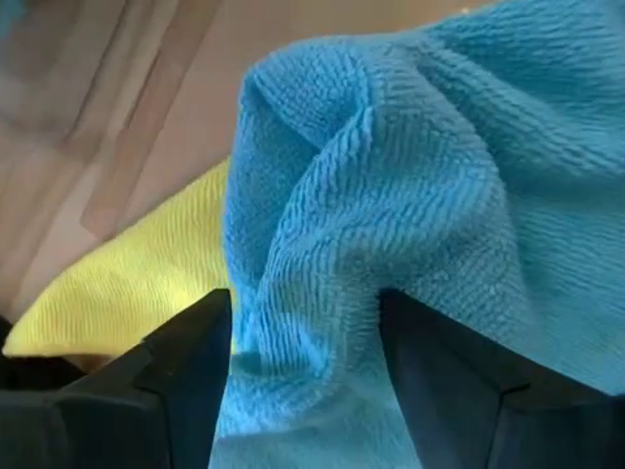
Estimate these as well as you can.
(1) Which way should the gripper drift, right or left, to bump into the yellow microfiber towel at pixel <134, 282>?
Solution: left
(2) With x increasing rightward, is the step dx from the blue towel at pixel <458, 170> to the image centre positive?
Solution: no
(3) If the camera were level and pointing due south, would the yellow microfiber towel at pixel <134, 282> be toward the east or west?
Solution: east
